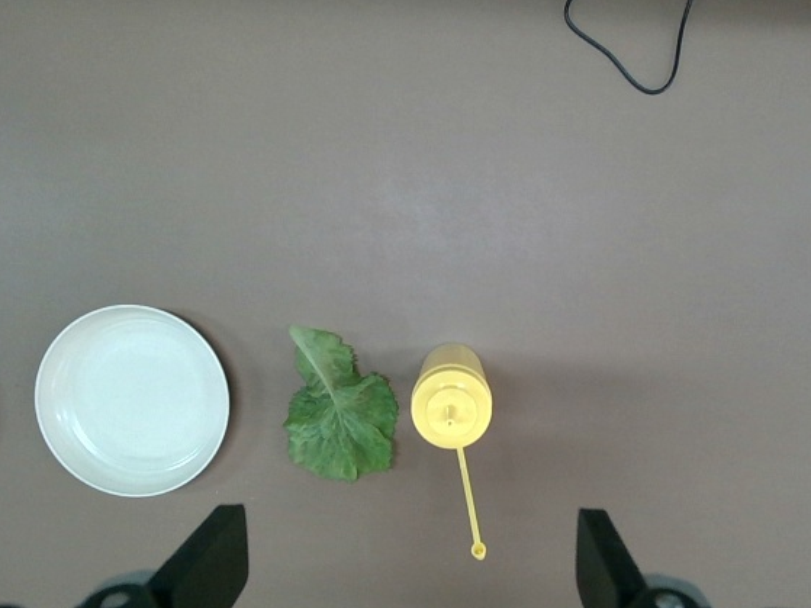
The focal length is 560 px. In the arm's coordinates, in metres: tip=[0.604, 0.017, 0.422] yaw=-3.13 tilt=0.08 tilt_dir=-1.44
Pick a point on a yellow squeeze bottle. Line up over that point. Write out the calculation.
Yellow squeeze bottle: at (453, 402)
Spot straight below the gripper: (440, 387)
Gap right in the picture ≈ 0.010 m
Gap up in the picture ≈ -0.010 m
Picture right, in the arm's axes = (cos(yaw), sin(yaw)) = (cos(-3.13), sin(-3.13)) = (-1.000, -0.012)
Picture up, in the arm's axes = (-sin(yaw), cos(yaw)) = (0.012, -1.000)
Move = gap right × picture right + gap up × picture up = 0.010 × (-1.000, -0.012) + (-0.010) × (0.012, -1.000) = (-0.010, 0.010) m
Target = tip + move = (0.604, 0.017) + (-0.010, 0.010) = (0.594, 0.027) m
Length of the move = √((-0.010)² + 0.010²) = 0.014 m
Lined up before moving (within 0.02 m)? 0.014 < 0.02, so yes
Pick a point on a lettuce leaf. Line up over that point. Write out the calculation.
Lettuce leaf: at (340, 424)
Spot straight below the gripper: (440, 387)
Gap right in the picture ≈ -0.107 m
Gap up in the picture ≈ -0.061 m
Picture right, in the arm's axes = (cos(yaw), sin(yaw)) = (cos(-3.13), sin(-3.13)) = (-1.000, -0.012)
Picture up, in the arm's axes = (-sin(yaw), cos(yaw)) = (0.012, -1.000)
Move = gap right × picture right + gap up × picture up = -0.107 × (-1.000, -0.012) + (-0.061) × (0.012, -1.000) = (0.106, 0.062) m
Target = tip + move = (0.604, 0.017) + (0.106, 0.062) = (0.710, 0.079) m
Length of the move = √(0.106² + 0.062²) = 0.123 m
Lined up before moving (within 0.02 m)? 0.123 ≥ 0.02, so no
